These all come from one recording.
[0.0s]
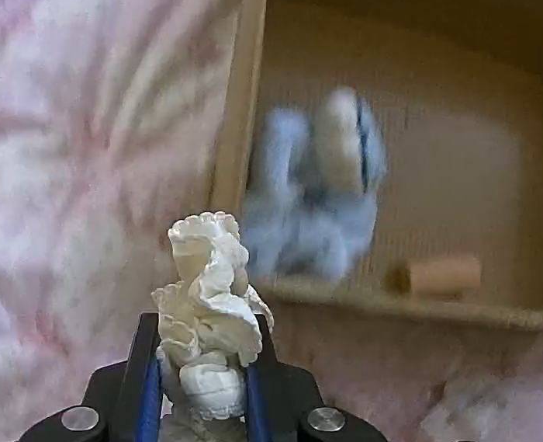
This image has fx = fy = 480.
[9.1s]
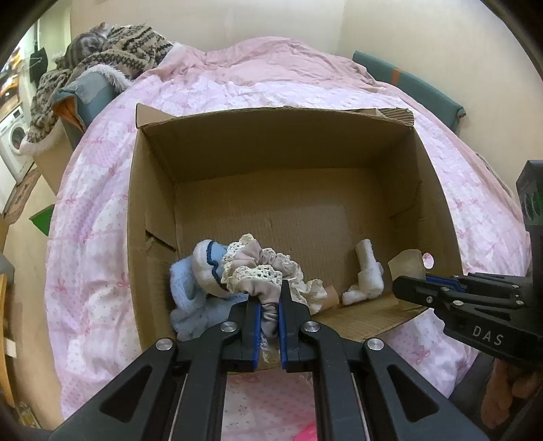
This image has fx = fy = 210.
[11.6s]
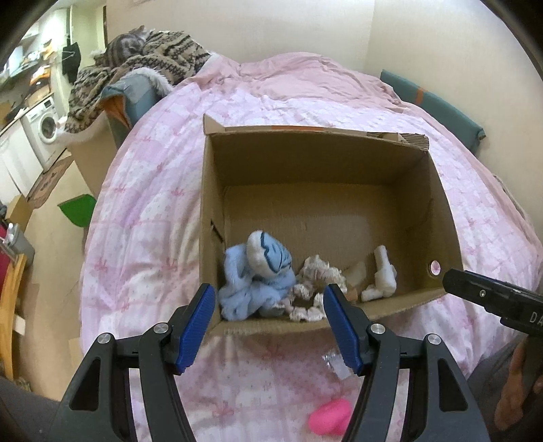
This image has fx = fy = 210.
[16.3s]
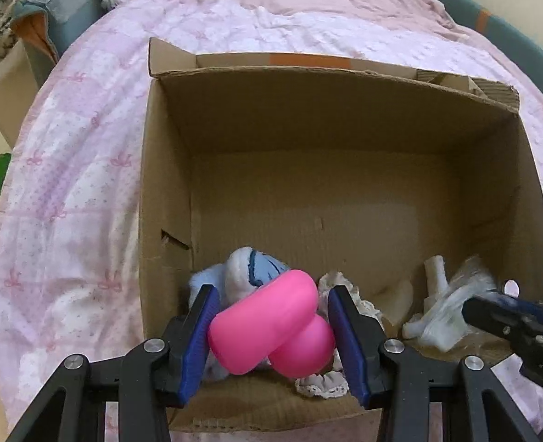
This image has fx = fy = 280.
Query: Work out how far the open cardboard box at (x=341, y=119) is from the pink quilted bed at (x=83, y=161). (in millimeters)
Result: ~261 mm
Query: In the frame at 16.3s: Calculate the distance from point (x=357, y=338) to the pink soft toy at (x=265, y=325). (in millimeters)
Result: Estimated: 31 mm.
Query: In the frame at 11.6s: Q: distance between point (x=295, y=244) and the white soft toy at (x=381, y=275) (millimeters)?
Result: Roughly 118 mm.
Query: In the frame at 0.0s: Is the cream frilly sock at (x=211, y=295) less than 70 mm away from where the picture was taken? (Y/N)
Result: N
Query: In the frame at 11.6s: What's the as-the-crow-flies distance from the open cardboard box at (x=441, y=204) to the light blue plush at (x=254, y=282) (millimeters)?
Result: 246 mm
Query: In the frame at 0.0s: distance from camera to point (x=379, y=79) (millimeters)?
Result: Approximately 283 mm.
